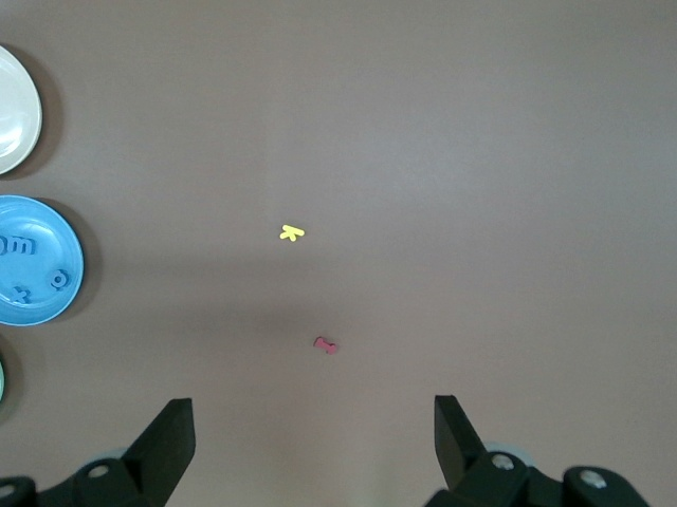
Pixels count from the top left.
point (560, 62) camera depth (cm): 59.7
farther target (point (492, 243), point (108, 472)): point (492, 243)
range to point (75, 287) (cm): 61.6
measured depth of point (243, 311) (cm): 64.4
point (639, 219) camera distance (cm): 62.5
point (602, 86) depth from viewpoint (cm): 60.0
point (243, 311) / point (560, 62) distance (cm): 60.5
